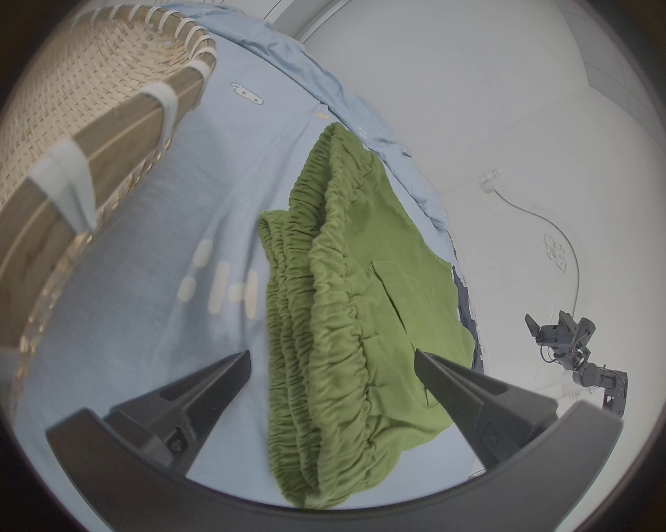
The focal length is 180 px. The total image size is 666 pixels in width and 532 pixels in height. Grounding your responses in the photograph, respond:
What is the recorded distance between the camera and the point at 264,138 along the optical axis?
14.8 centimetres

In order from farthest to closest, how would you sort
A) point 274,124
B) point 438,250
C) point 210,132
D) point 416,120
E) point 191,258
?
point 416,120 → point 438,250 → point 274,124 → point 210,132 → point 191,258

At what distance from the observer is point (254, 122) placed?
0.483 ft

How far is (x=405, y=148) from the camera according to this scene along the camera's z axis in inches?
23.97

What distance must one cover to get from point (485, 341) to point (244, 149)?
3.666ft

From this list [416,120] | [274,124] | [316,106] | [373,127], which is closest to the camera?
[274,124]

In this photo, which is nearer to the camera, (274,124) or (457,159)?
(274,124)

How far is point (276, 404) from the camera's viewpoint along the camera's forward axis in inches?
2.83

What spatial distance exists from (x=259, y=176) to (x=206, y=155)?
0.043 metres

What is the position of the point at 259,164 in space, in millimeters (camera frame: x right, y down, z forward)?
(-60, -84, 130)

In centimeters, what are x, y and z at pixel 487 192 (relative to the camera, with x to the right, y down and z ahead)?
(105.3, -50.5, 93.0)

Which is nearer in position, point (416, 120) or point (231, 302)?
point (231, 302)

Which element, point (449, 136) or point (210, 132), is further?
point (449, 136)

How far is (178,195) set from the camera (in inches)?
2.98

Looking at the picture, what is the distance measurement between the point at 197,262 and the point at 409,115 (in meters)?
1.713

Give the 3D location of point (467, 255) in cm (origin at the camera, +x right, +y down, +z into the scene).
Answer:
(81.3, -6.5, 93.4)

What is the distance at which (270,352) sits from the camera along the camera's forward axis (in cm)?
8.4

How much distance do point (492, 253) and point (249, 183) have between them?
119.3 cm

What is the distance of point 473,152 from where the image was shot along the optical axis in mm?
1160

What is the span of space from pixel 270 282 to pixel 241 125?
0.156 m

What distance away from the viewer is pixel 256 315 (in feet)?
0.291

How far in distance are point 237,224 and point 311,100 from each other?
0.412 meters

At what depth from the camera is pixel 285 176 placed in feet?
0.487
